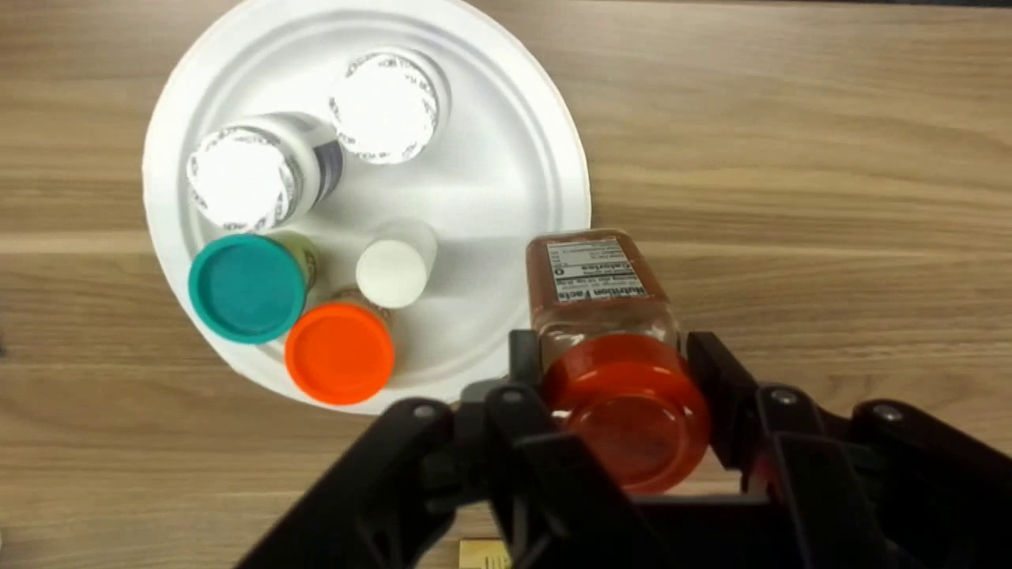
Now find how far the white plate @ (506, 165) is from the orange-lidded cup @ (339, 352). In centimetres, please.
Just about 12.6 cm.
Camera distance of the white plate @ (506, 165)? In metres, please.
Roughly 0.303 m.
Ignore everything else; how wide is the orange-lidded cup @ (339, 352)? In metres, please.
It measures about 0.051 m.
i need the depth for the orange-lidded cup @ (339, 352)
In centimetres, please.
Depth: 27.6 cm.
